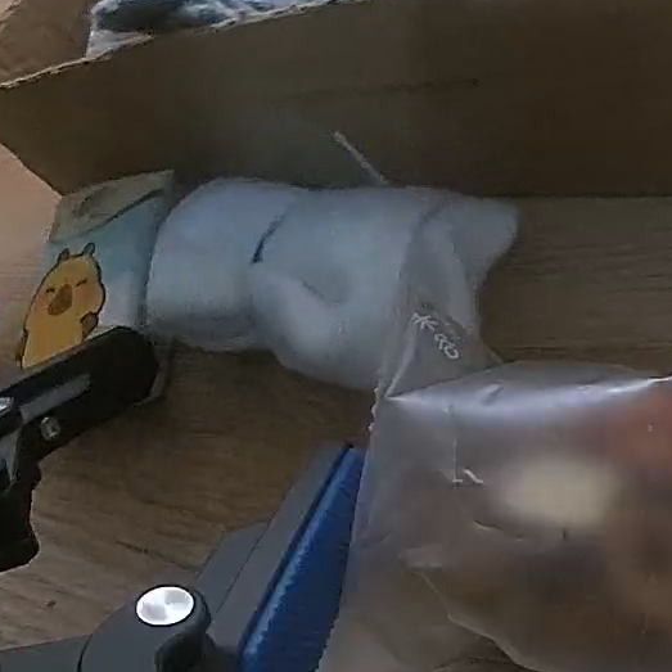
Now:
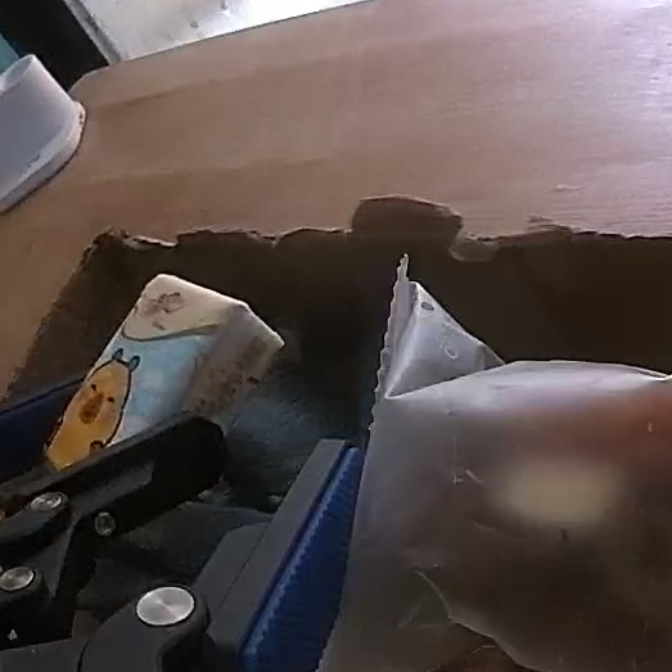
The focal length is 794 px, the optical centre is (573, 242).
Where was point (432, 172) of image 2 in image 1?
out of view
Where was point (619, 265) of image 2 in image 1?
out of view
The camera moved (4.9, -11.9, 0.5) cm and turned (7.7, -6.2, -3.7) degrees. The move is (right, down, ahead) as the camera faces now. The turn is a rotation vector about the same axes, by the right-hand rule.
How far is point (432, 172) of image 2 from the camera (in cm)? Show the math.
In image 1: out of view, so can't triangulate
Depth by eye ≈ 35.6 cm
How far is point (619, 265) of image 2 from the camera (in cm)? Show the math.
In image 1: out of view, so can't triangulate
Depth by eye ≈ 18.6 cm
